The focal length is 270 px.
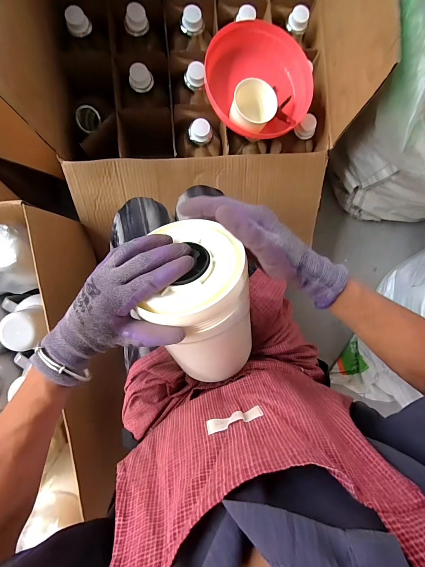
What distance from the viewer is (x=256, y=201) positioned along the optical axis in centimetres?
65.7

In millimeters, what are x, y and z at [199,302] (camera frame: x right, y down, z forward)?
(-12, 18, 247)

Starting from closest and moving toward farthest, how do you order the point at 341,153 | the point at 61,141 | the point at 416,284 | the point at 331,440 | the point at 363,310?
the point at 331,440, the point at 363,310, the point at 61,141, the point at 416,284, the point at 341,153

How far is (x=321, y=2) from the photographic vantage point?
1.995ft

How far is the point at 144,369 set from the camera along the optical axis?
0.410 meters

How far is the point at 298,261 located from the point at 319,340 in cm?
71.4

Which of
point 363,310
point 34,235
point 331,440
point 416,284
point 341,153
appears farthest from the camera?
point 341,153

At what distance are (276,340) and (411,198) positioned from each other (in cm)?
56.8

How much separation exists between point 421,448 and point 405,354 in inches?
3.59

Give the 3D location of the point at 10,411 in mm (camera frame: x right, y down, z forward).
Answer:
(-196, 124, 261)

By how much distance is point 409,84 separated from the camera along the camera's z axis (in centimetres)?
40.9

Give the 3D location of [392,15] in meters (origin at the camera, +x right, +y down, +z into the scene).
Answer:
(0.262, -0.390, 0.390)

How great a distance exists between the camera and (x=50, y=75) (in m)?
0.547

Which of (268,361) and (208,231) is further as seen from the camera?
(268,361)

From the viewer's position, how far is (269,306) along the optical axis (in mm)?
423

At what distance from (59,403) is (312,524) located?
0.245 meters

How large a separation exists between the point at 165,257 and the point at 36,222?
1.230ft

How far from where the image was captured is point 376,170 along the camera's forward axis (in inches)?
26.83

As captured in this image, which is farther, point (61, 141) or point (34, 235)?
point (61, 141)

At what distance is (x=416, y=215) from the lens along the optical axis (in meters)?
0.807

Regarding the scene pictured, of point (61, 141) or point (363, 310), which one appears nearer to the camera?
point (363, 310)

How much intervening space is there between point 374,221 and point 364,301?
75.2 centimetres

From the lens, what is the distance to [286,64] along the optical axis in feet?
1.935
